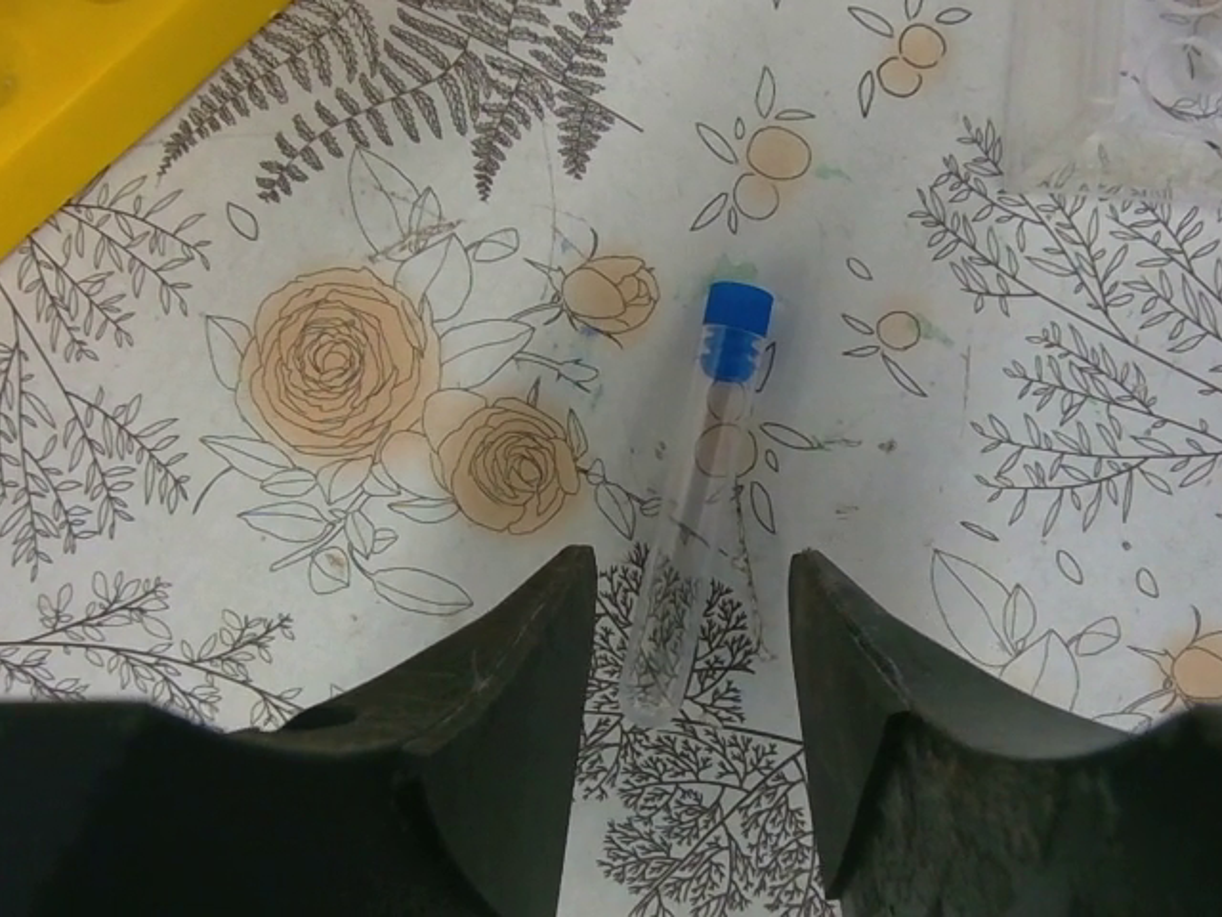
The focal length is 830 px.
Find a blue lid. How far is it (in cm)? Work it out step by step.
Location: (739, 304)
Edge pixels: (709, 300), (770, 314)
Apparent size = √((770 − 709)² + (314 − 300)²) = 63 px
Real size ≈ 1.2 cm
Distance from the camera = focal length × real size ÷ apparent size = 830 × 1.2 ÷ 63 = 15.8 cm
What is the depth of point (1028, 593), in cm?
16.1
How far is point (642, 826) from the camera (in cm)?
16.0
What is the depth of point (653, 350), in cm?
16.5
